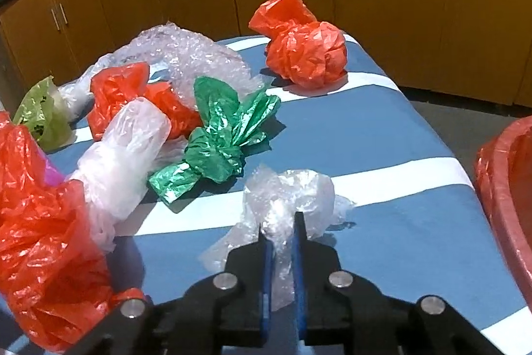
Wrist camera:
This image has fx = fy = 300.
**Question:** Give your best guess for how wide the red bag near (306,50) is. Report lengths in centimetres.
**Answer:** roughly 6.4 cm

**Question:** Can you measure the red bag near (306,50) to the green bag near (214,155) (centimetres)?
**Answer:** roughly 13.3 cm

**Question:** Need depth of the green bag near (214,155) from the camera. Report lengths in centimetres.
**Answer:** roughly 19.6 cm

